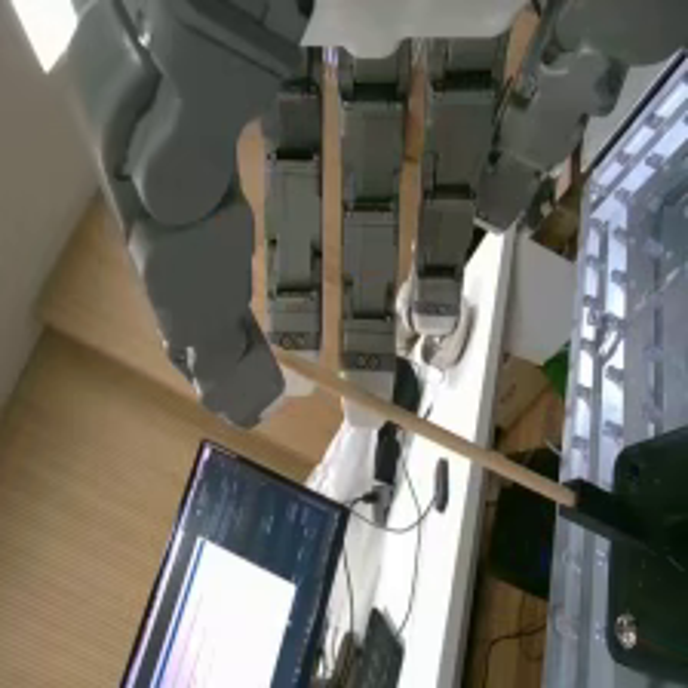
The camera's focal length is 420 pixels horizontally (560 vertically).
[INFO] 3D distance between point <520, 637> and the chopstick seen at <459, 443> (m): 1.6
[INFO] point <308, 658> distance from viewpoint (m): 0.8
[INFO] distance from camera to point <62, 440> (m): 2.4
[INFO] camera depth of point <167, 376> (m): 2.4
